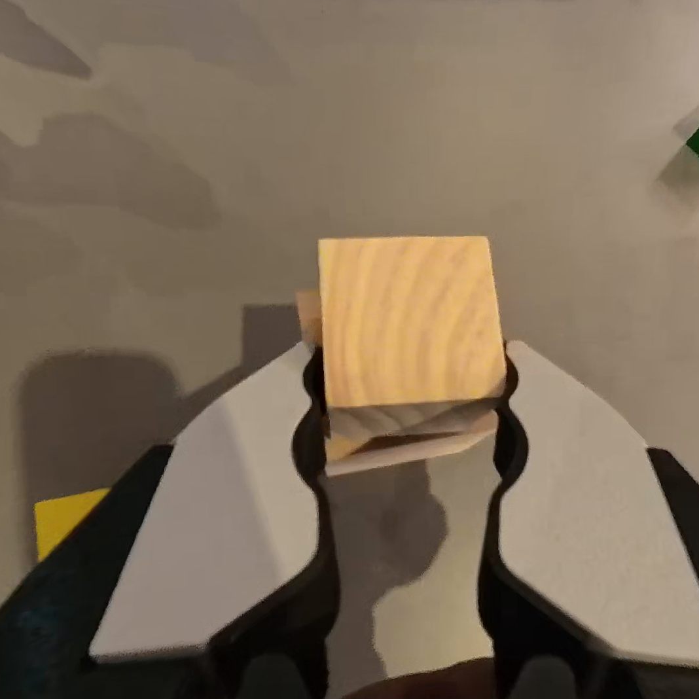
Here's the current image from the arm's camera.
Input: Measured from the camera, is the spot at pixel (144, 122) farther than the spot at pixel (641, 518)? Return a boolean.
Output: true
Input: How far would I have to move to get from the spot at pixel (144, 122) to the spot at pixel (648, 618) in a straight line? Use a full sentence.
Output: Taking depth into account, the spot at pixel (144, 122) and the spot at pixel (648, 618) are 9.7 inches apart.
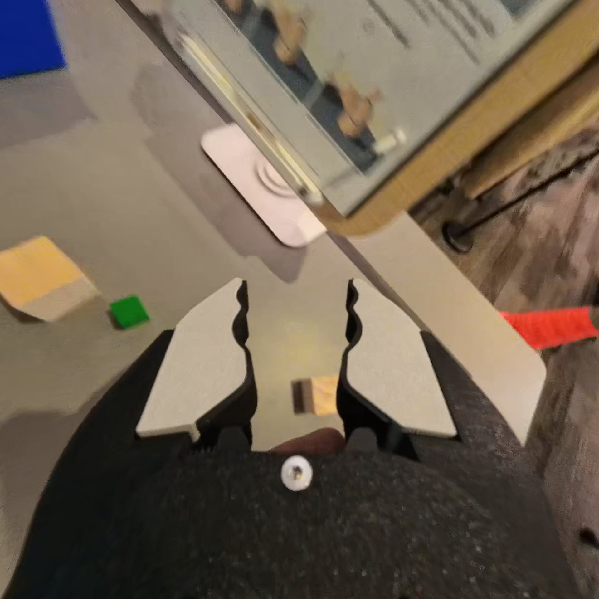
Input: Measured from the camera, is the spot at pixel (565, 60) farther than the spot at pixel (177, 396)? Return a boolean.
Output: true
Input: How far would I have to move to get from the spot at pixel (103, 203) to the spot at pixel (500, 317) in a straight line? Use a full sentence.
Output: Taking depth into account, the spot at pixel (103, 203) and the spot at pixel (500, 317) are 26.0 inches apart.
